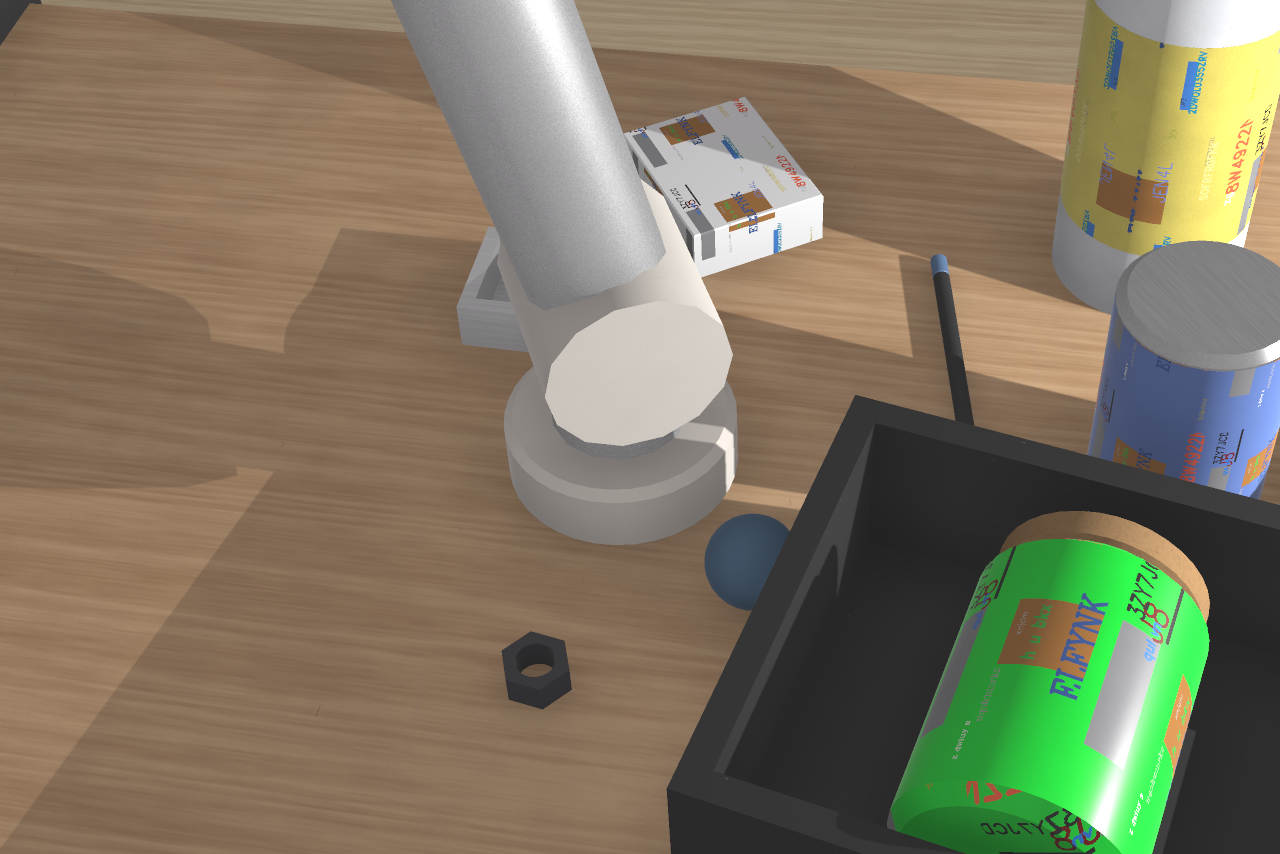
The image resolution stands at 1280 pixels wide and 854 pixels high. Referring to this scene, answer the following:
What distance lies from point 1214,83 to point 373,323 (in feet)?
1.311

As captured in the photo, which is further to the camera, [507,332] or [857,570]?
[507,332]

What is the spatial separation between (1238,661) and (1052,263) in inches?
9.66

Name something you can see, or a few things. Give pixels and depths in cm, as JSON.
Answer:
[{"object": "pen", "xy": [951, 340], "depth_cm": 91.0}, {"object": "box", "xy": [728, 185], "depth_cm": 96.3}]

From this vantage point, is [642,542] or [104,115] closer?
[642,542]

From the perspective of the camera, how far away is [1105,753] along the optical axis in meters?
0.661

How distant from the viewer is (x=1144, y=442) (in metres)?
0.795

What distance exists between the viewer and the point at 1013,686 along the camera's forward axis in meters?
0.677

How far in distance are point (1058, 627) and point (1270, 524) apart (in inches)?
4.21

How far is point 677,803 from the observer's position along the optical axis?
676 mm

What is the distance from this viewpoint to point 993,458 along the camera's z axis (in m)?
0.772

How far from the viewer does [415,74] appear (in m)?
1.085

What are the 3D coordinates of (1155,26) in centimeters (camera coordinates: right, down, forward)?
(21.2, -16.5, 81.2)

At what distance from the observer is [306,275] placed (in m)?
0.975

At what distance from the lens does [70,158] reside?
3.438 feet

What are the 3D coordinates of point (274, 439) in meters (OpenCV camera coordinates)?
(-0.166, 0.006, 0.898)

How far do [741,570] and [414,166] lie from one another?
1.134 feet
